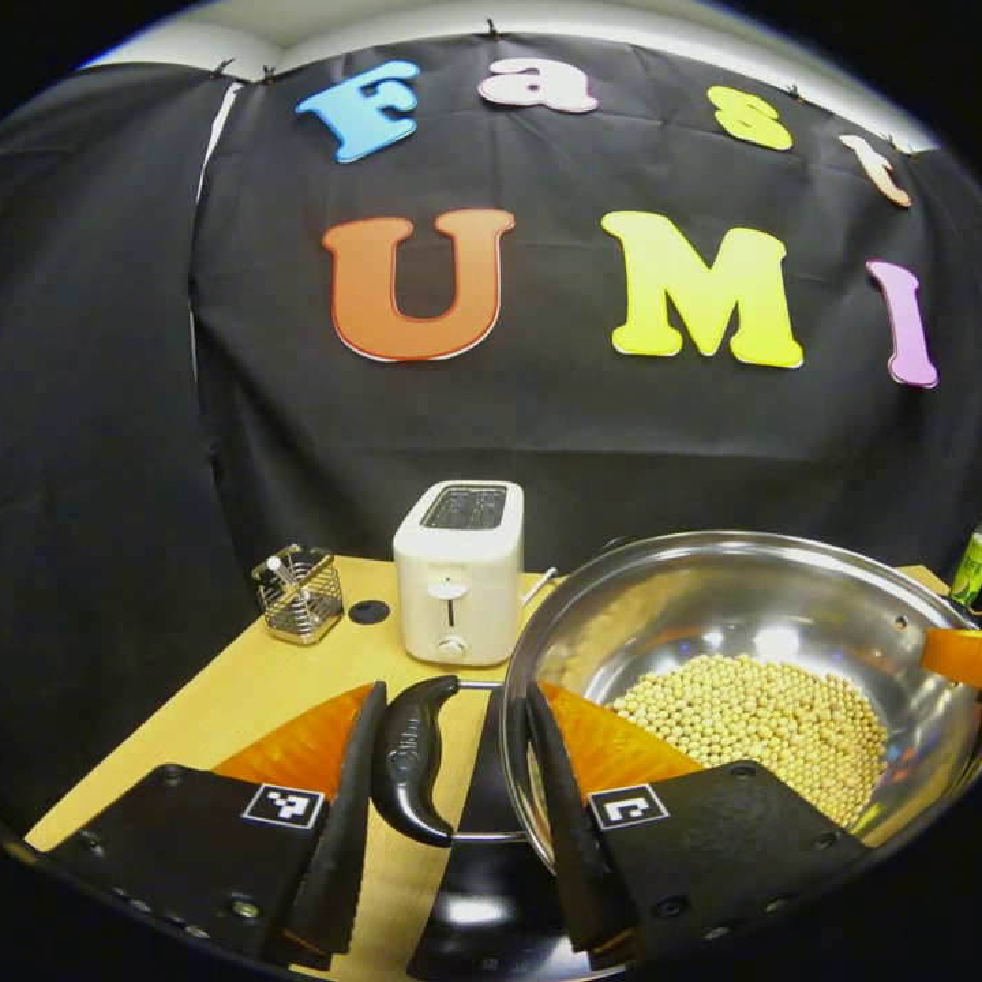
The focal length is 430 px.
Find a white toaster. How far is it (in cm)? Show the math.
Location: (460, 570)
Edges: (396, 573), (521, 573)
Size in the image = 521 - 396 = 125 px
Real size ≈ 11.4 cm
Depth = focal length · real size / size in the image = 430 · 11.4 / 125 = 39.2 cm
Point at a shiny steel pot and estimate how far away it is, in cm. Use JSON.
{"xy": [759, 614], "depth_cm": 20.5}
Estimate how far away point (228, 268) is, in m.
0.586
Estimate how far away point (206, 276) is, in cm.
58.8
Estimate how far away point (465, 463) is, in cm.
66.4
